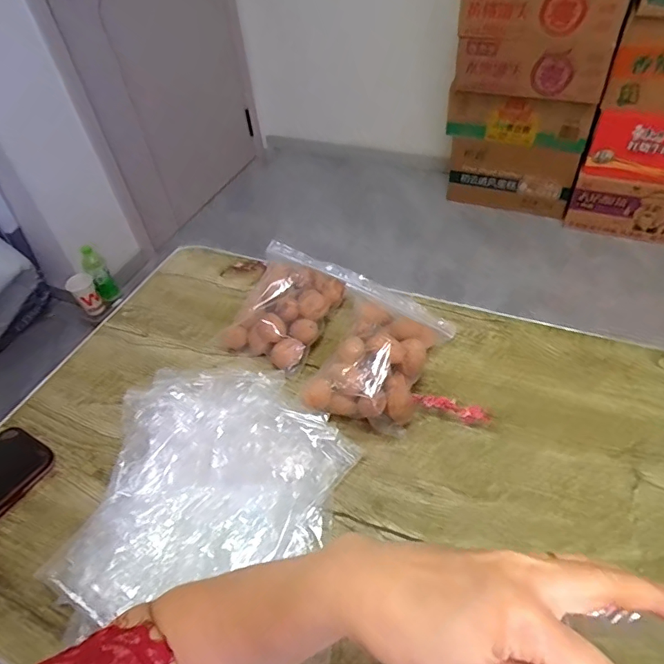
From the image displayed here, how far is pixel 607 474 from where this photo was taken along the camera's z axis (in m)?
0.473

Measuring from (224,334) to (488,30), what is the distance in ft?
4.497

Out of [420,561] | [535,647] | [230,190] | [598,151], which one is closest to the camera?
[535,647]

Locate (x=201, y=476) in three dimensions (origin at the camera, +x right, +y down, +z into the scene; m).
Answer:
(-0.130, 0.145, 0.487)

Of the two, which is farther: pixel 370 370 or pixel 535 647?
pixel 370 370

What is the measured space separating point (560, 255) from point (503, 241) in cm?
18.8

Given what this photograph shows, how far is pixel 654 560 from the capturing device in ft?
1.367

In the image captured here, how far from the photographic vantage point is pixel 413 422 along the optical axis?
0.529 meters

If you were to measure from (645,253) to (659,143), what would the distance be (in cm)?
34.9

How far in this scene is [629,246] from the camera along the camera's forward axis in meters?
1.559

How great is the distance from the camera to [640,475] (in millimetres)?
471

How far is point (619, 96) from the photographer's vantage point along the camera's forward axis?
4.767ft

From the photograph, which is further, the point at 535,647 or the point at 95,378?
the point at 95,378

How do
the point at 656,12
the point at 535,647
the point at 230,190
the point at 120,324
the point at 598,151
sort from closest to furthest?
the point at 535,647, the point at 120,324, the point at 656,12, the point at 598,151, the point at 230,190

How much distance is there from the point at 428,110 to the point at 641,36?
2.220 feet

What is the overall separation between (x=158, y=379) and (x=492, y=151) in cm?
158.0

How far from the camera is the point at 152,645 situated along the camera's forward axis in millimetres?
308

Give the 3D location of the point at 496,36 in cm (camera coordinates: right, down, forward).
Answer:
(49.1, -88.2, 144.9)

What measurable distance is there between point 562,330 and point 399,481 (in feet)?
0.948

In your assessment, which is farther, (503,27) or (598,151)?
(598,151)

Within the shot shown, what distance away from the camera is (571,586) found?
226 mm

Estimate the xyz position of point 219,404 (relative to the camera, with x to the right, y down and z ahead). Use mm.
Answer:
(-123, 79, 530)

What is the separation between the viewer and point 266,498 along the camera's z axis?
47.0 cm
